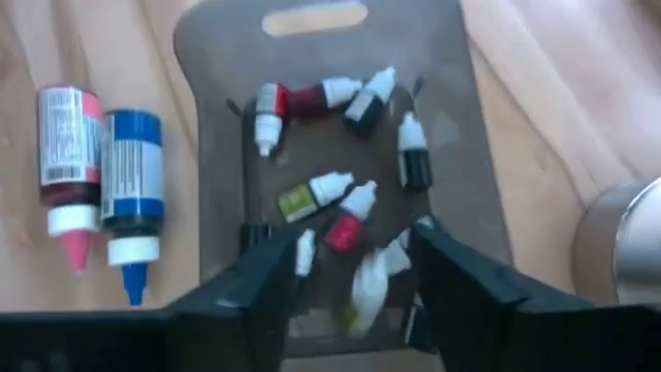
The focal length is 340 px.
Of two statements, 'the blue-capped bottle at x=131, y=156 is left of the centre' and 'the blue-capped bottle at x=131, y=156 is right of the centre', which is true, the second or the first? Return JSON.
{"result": "the first"}
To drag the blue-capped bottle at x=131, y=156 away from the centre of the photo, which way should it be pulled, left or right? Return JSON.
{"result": "left"}
